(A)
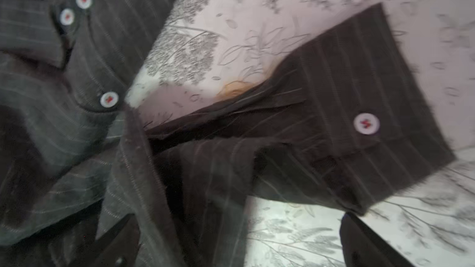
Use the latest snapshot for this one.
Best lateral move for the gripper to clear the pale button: left.
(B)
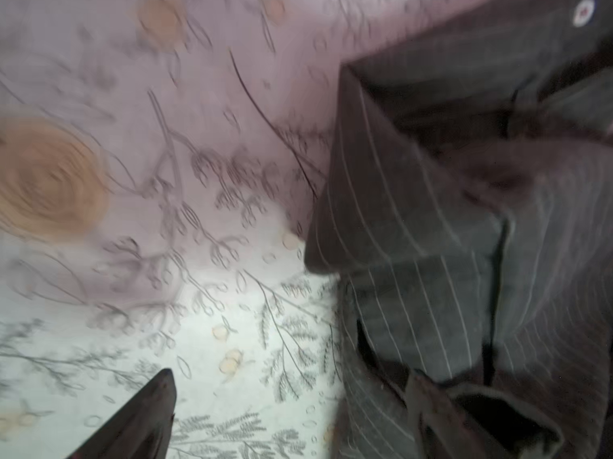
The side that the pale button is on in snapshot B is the right.
